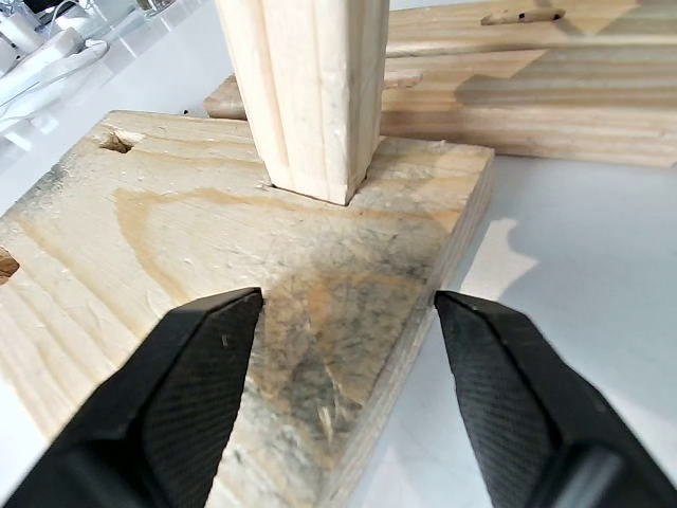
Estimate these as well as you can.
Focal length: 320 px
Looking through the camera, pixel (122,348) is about 11.3 centimetres away.
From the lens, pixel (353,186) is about 11.7 centimetres away.
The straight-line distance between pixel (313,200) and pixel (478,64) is 11.5 centimetres.
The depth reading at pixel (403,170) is 11.8 centimetres.
